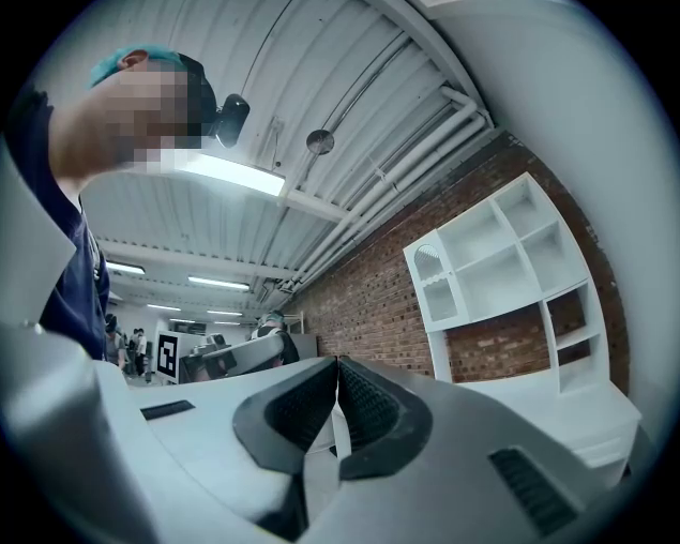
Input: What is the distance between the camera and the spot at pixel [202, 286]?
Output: 347.6 cm
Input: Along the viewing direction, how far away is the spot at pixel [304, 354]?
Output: 238.7 cm
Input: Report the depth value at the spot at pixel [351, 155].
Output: 137.7 cm
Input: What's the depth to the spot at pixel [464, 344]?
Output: 95.6 cm
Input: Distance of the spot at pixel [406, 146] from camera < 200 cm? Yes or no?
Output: yes
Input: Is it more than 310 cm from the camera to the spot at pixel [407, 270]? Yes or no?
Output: no
